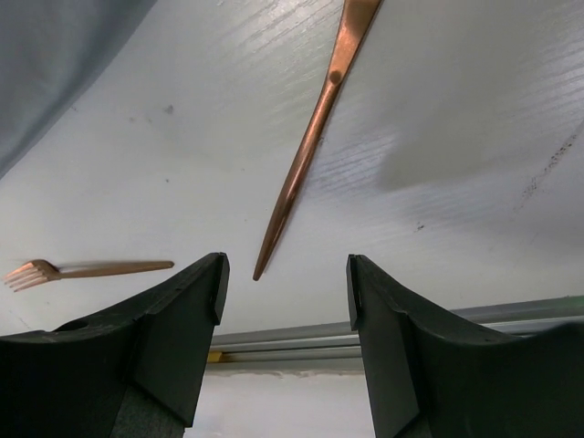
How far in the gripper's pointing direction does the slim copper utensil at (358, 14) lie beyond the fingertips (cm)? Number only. 4.9
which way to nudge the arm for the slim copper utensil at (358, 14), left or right right
